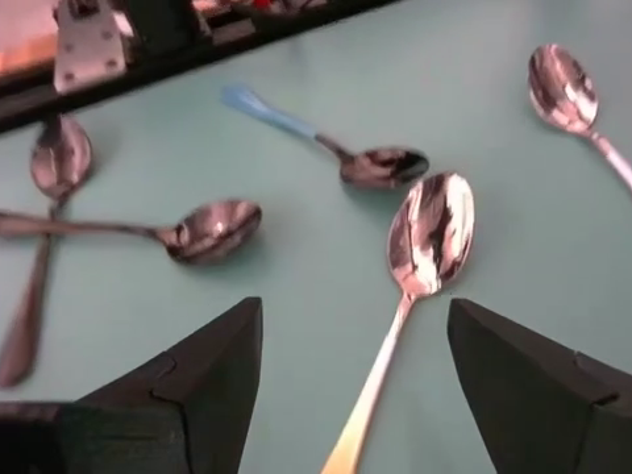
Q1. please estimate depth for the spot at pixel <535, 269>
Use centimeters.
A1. 17.4

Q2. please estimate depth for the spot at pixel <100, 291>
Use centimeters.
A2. 19.9

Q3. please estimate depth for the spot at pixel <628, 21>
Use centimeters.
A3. 27.7

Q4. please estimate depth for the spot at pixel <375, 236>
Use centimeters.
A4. 19.7

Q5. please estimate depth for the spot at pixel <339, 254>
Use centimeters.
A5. 19.3

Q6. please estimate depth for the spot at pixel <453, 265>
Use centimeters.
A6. 17.2

